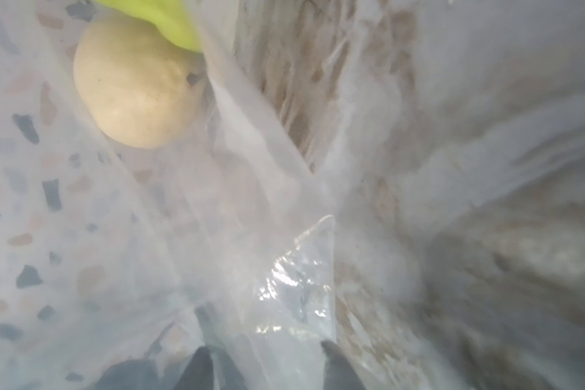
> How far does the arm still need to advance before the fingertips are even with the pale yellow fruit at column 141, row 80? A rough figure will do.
12 centimetres forward.
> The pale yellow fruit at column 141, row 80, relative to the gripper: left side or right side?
Confirmed: left.
